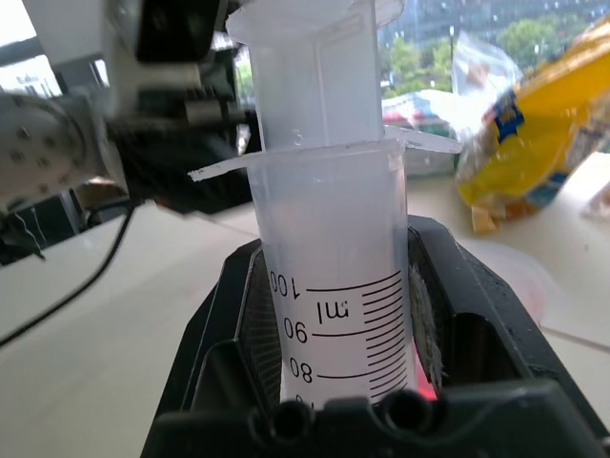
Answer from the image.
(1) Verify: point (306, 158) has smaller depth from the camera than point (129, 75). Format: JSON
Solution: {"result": true}
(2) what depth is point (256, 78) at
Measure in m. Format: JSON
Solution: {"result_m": 0.081}
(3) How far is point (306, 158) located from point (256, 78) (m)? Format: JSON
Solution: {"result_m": 0.022}
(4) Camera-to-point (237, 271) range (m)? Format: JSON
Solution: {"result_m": 0.083}
